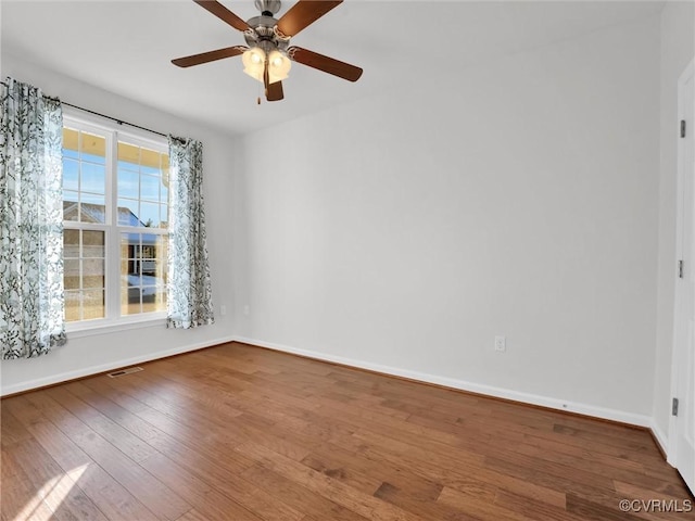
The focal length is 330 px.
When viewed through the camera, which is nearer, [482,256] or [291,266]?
[482,256]

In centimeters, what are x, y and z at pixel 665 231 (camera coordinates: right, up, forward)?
(197, 18, 206)

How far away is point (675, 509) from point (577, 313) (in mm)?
1191

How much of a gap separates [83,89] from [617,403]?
5.17 meters

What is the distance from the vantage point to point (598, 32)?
2328 millimetres

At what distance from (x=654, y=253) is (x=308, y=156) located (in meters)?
3.17

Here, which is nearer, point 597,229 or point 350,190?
point 597,229

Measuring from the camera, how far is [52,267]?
288cm

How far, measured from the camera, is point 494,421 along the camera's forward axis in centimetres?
232

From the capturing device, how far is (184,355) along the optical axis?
3910 millimetres

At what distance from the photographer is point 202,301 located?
4.05 metres

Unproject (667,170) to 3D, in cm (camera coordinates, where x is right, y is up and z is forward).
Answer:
(196, 55, 203)

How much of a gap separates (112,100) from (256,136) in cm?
154

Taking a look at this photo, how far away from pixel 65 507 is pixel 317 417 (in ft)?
4.53

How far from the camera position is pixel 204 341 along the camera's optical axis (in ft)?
13.9

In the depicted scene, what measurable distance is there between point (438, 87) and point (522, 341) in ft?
7.53

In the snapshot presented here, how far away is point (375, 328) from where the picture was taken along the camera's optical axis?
11.0 feet

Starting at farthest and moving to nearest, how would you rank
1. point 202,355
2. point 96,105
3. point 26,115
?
point 202,355 → point 96,105 → point 26,115

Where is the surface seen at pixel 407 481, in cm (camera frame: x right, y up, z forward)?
(31, -113, 170)

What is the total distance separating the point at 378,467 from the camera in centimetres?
181

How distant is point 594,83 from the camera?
2355 mm

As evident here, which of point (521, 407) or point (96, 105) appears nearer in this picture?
point (521, 407)

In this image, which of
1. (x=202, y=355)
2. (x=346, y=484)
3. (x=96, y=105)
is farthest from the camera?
(x=202, y=355)
